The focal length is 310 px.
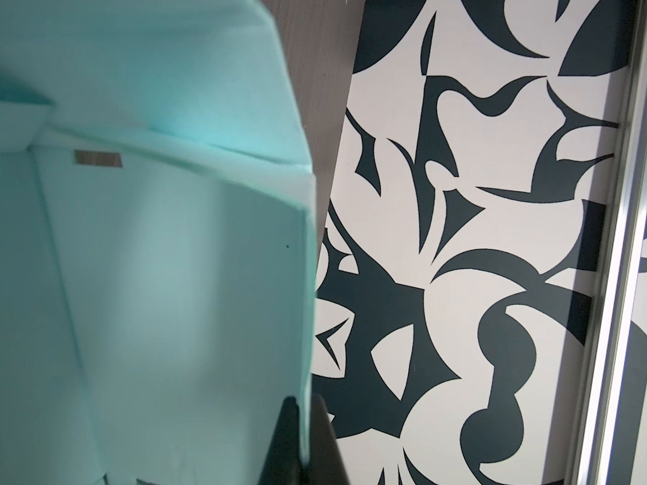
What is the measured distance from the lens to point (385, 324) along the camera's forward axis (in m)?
0.525

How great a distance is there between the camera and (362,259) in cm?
53.8

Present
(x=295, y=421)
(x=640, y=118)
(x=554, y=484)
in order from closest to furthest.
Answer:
(x=295, y=421)
(x=640, y=118)
(x=554, y=484)

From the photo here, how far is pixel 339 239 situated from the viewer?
54.7cm

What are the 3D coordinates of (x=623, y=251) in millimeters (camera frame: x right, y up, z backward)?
(386, -10, -424)

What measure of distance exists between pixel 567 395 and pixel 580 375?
34mm

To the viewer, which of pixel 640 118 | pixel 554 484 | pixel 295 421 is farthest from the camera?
pixel 554 484

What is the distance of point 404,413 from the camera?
51.2 centimetres

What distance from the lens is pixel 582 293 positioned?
461 mm

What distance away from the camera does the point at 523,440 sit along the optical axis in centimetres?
47.2

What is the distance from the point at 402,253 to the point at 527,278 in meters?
0.181

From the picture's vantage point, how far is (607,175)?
45.8 centimetres

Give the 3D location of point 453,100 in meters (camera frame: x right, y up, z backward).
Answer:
(0.211, 0.219, -0.515)

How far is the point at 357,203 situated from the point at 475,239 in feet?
0.641

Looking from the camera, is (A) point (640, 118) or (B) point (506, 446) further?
(B) point (506, 446)

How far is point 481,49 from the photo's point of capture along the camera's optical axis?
50.9 cm

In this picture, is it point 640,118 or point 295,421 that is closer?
point 295,421

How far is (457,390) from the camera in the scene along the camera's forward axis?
49.6 centimetres

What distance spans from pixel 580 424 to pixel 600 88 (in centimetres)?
43.8

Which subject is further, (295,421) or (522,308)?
(522,308)

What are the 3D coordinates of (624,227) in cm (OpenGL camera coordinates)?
(38.9, 1.9, -42.6)

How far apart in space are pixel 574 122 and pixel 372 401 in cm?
50.6

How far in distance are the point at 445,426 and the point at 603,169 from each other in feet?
1.382
